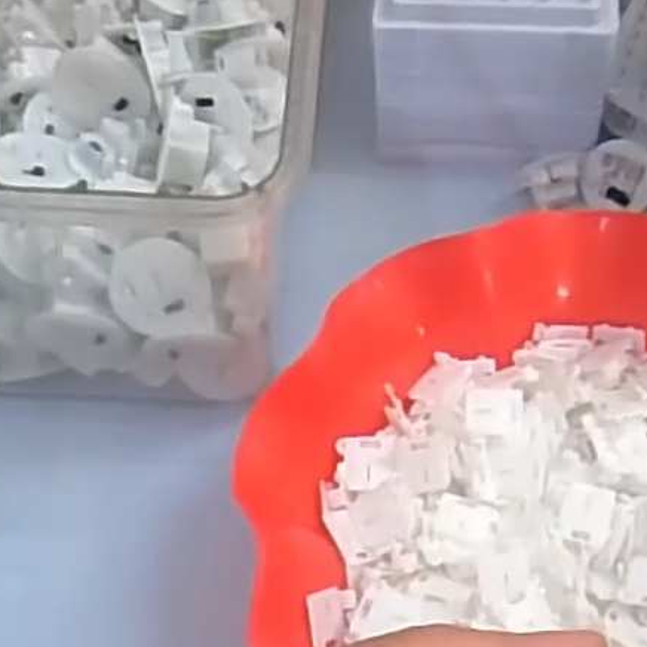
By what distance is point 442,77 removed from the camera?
44.6 centimetres

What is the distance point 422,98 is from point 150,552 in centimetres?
22.6

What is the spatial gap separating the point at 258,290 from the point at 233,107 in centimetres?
6.3

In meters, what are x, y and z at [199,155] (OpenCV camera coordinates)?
(-0.041, -0.055, 0.356)

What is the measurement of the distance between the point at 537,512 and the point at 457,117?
0.650ft

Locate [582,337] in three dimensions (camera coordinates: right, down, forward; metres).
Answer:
(0.098, 0.005, 0.381)

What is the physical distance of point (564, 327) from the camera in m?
0.381

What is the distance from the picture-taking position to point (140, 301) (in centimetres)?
35.4

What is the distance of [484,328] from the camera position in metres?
0.380

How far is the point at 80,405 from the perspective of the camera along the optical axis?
41.6cm

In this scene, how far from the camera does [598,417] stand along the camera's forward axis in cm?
34.7

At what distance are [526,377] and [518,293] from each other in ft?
0.104

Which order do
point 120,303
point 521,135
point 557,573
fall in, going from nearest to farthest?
point 557,573 → point 120,303 → point 521,135

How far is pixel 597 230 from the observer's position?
36.0cm

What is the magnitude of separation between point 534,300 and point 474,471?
7.1 centimetres

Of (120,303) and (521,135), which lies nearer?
(120,303)

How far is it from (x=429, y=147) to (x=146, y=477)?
0.199m

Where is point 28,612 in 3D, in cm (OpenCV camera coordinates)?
(-10.8, 10.5, 36.7)

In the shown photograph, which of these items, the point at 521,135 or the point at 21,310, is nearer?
the point at 21,310

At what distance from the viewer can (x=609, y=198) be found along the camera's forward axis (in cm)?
45.2

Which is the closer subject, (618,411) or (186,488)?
(618,411)

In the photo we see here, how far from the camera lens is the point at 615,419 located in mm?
342

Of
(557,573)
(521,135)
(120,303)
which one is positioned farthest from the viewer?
(521,135)
